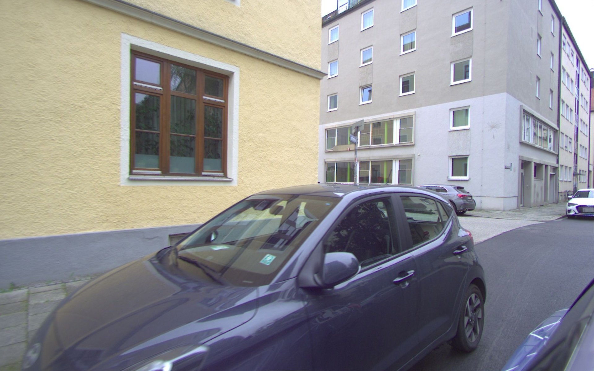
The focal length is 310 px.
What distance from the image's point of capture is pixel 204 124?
5.88 meters

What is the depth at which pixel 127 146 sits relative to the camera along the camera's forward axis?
4.67 metres

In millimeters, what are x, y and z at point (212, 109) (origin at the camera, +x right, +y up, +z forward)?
(-1537, 1336, 5873)

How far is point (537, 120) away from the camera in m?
20.5

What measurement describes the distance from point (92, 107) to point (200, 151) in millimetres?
1755

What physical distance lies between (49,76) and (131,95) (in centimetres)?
98

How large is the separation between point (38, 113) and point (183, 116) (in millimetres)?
2238

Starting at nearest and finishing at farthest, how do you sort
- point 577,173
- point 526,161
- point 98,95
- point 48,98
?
1. point 48,98
2. point 98,95
3. point 526,161
4. point 577,173

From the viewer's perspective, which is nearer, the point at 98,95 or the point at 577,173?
the point at 98,95

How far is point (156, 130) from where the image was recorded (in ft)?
16.9

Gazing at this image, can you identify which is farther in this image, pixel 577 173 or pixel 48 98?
pixel 577 173

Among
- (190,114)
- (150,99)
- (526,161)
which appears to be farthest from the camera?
(526,161)

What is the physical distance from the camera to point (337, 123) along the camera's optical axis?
82.6 feet

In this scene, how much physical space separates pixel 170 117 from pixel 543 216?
53.9 feet

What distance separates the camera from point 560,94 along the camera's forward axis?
2478 cm

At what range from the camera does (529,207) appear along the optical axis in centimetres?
1820

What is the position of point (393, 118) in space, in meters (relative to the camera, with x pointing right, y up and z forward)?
(7.00, 4.26, 21.47)

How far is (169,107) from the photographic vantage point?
18.0 ft

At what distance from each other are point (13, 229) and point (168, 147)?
2.24m

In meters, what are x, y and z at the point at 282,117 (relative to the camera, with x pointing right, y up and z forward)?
(-0.23, 1.34, 6.60)

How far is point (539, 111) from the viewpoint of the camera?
20.5 metres

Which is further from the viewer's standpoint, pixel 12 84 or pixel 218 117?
pixel 218 117

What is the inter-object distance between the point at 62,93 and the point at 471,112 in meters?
19.2
